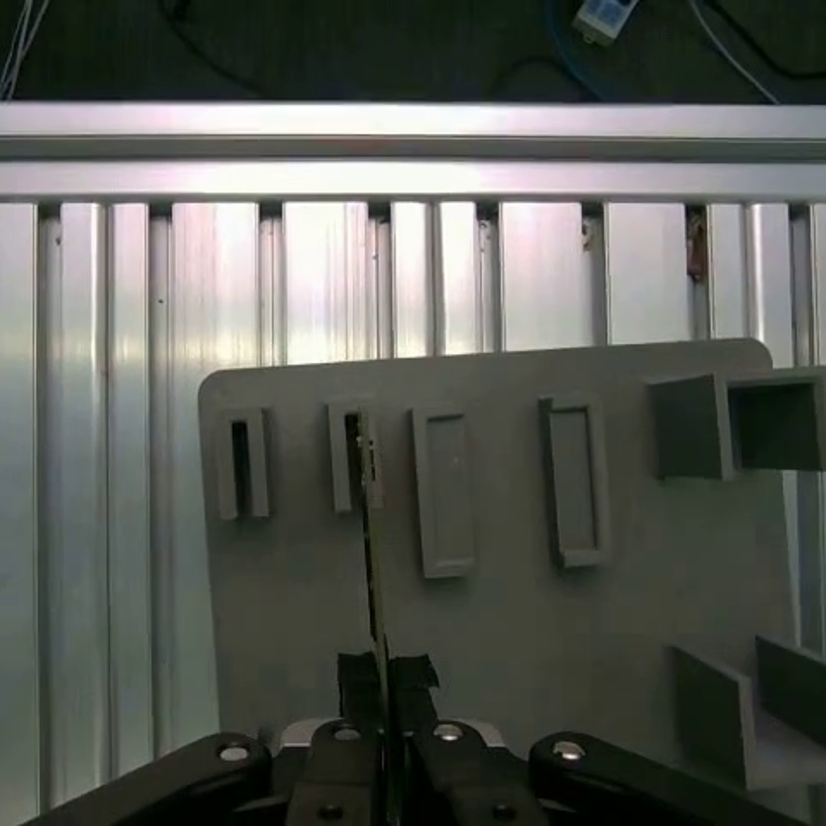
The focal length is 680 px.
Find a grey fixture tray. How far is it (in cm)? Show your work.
Position in the image: (554, 568)
Edges: (213, 596), (786, 560)
Span in pixels = sqrt((786 - 213)**2 + (596 - 560)**2) = 574 px
Real span ~ 20.5 cm
Distance = focal length * real span / span in pixels = 680 * 20.5 / 574 = 24.3 cm
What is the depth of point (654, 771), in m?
0.100
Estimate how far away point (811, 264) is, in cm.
25.4
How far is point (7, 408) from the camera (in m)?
0.242
